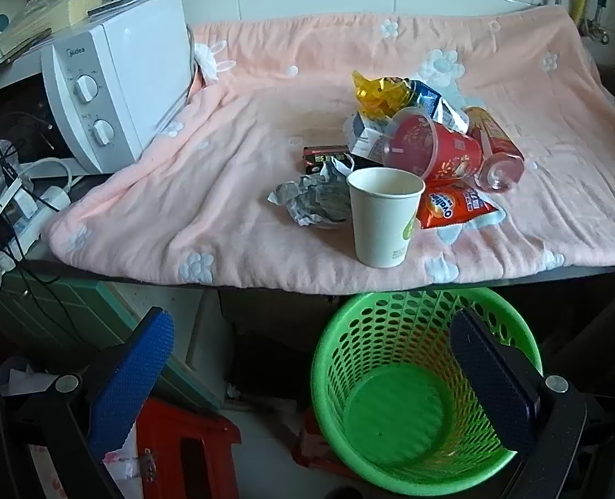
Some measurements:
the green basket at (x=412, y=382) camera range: 556mm
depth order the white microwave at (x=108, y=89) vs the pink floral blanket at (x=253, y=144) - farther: the pink floral blanket
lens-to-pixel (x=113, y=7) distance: 392mm
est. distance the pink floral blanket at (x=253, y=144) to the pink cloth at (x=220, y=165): 68mm
